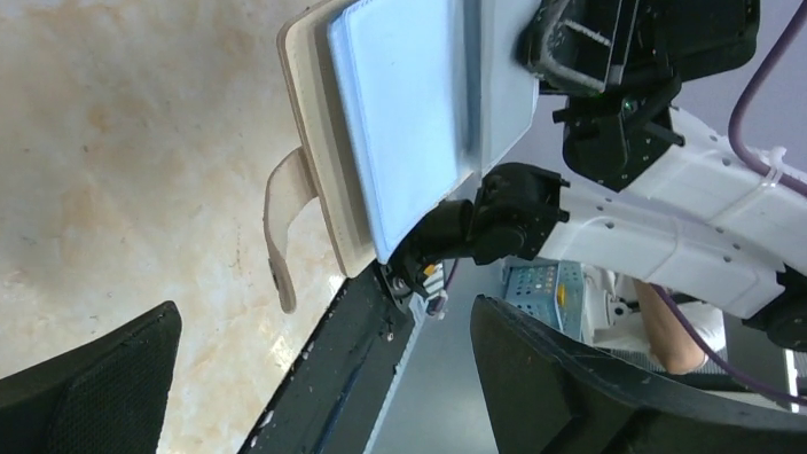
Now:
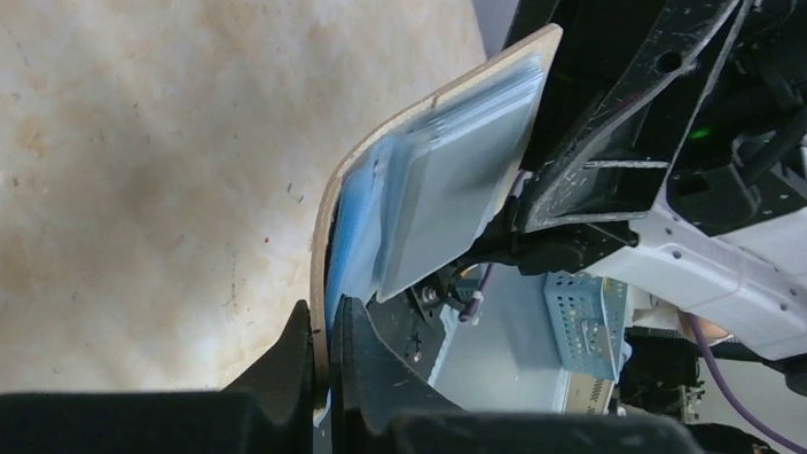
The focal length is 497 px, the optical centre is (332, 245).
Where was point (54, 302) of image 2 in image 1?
[109, 242]
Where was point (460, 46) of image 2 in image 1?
hidden
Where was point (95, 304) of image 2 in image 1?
[138, 249]
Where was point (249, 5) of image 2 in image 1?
[250, 34]
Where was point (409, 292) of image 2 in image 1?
[381, 280]
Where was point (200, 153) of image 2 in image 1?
[213, 143]
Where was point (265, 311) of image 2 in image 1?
[263, 277]
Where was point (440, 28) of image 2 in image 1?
hidden
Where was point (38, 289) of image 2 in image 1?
[99, 230]
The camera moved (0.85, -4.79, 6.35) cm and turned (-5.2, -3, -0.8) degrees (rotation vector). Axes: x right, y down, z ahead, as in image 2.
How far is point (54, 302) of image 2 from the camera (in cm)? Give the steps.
Same point in image 1: (109, 242)
Lens distortion: small
Corrected for the turn = (109, 242) rotated by (5.2, 3, 0.8) degrees = (139, 194)
Disparity in y = 194 - 302 = -108 px
Pixels from centre = 194 - 245 = -51 px
Depth = (focal length * move down - pixels from centre * move ahead) / disparity = (497 * (-4.79) - (-51) * 6.35) / (-108) = (-2380.63 - (-323.85)) / (-108) = -2056.78 / (-108) = 19.0 cm
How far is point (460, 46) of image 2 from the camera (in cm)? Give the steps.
Same point in image 1: hidden, so can't triangulate
Depth ≈ 53.4 cm
